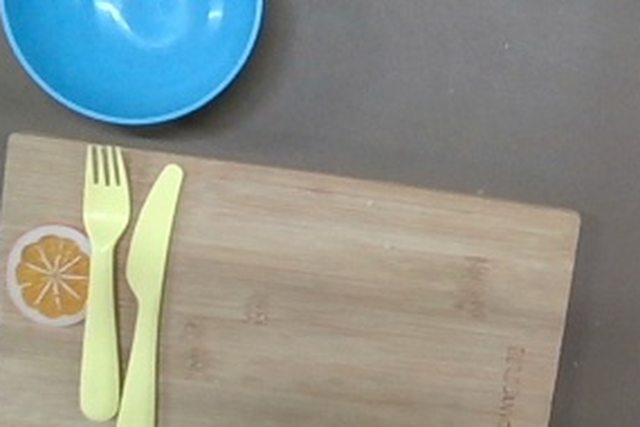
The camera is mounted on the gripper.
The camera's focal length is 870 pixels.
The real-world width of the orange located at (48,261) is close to 4.7 centimeters.
